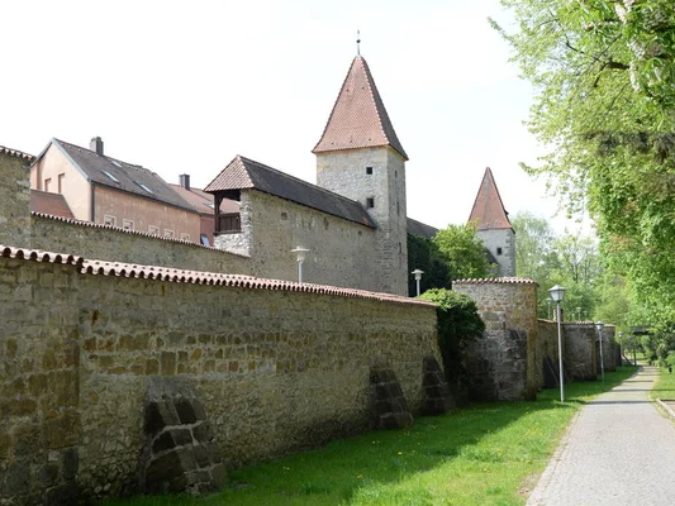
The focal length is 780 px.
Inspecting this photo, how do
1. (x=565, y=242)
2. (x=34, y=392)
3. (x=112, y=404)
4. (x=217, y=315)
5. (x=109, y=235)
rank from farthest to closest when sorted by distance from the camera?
(x=565, y=242)
(x=109, y=235)
(x=217, y=315)
(x=112, y=404)
(x=34, y=392)

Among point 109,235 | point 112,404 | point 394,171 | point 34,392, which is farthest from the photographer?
point 394,171

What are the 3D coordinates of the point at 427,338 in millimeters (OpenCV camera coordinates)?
(2356, 2241, 20461)

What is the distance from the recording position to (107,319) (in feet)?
27.6

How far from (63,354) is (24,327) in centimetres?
65

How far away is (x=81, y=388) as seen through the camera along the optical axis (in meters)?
7.98

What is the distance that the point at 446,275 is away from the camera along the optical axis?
57694 mm

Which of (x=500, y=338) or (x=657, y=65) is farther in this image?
(x=500, y=338)

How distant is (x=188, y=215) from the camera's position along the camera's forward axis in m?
46.7

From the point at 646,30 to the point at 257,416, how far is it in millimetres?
7166

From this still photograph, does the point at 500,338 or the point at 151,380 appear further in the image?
the point at 500,338

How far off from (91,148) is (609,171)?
34.6 meters

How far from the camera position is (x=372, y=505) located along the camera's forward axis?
26.7 ft

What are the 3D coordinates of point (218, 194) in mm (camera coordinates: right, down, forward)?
(-5029, -2488, 32832)

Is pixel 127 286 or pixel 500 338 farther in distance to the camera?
pixel 500 338

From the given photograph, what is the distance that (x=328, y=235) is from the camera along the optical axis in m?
40.8

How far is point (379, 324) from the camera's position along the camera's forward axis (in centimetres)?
1670

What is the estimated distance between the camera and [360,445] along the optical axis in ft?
43.1

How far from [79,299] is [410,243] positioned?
47539 millimetres

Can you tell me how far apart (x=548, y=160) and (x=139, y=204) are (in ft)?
80.9

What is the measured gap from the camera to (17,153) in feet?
61.0

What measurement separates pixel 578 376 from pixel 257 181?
2083 cm

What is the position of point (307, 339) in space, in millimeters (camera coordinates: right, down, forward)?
(-509, 1452, 13033)
